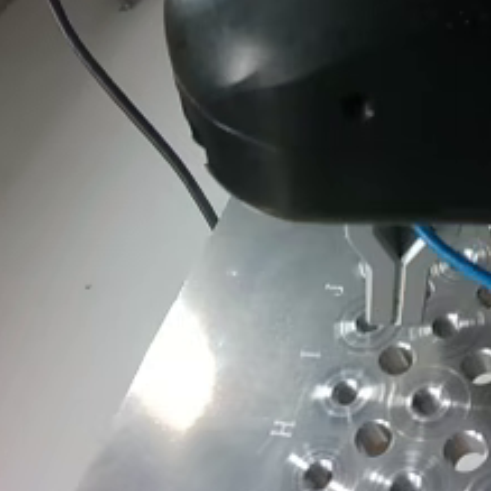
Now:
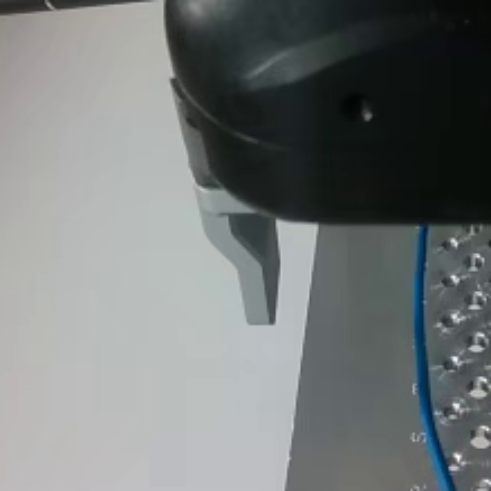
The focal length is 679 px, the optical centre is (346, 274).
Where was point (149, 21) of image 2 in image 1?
out of view
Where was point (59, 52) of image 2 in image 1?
out of view
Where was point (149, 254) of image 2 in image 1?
out of view
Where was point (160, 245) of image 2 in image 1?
out of view
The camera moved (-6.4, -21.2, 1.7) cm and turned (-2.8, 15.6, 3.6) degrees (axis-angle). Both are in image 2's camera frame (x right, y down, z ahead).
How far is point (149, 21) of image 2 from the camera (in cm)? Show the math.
Match in image 1: out of view, so can't triangulate
Depth by eye: about 50.9 cm
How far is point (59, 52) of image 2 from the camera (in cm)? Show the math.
Match in image 1: out of view, so can't triangulate
Depth by eye: about 50.0 cm
